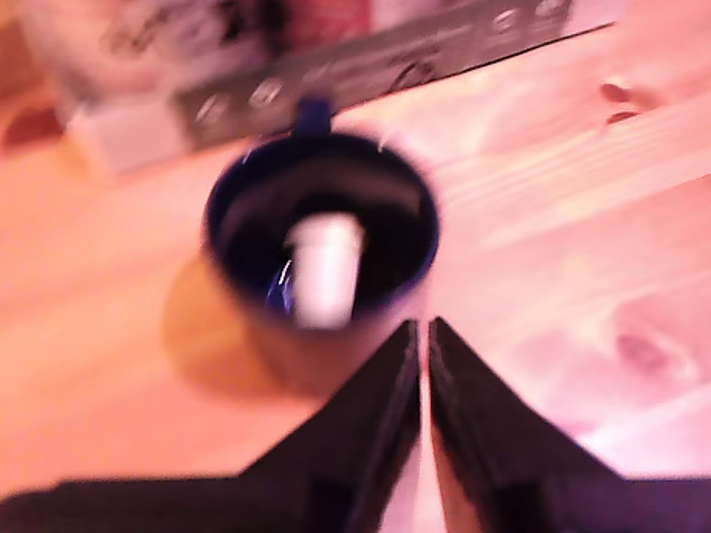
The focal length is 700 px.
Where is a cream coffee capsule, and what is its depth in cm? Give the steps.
Position in the image: (322, 270)
Endpoints: (291, 271), (358, 271)
Span in the image = 358 - 291 = 67 px
Actual span: about 3.0 cm
Depth = focal length * actual span / span in the image = 700 * 3.0 / 67 = 31.3 cm
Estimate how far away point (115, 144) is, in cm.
33.4
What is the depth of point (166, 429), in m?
0.294
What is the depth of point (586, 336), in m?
0.317
